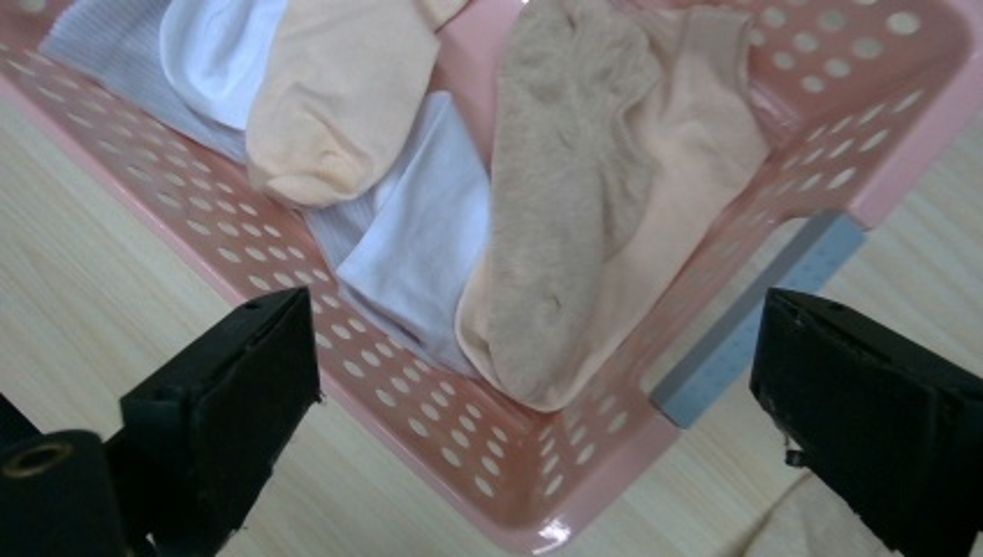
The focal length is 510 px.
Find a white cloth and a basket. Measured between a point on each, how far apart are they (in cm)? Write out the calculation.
White cloth: at (399, 237), depth: about 20.5 cm
Basket: at (865, 63), depth: about 17.5 cm
Difference across the image: about 17.8 cm
Depth difference = 20.5 - 17.5 = 3.0 cm
Total distance = sqrt(difference across the image^2 + depth difference^2) = sqrt(17.8^2 + 3.0^2) = 18.1 cm
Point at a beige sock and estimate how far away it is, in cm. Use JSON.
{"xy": [353, 54], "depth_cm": 21.8}
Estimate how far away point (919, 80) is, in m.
0.16
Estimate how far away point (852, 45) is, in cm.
17.4
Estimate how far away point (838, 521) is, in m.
0.23
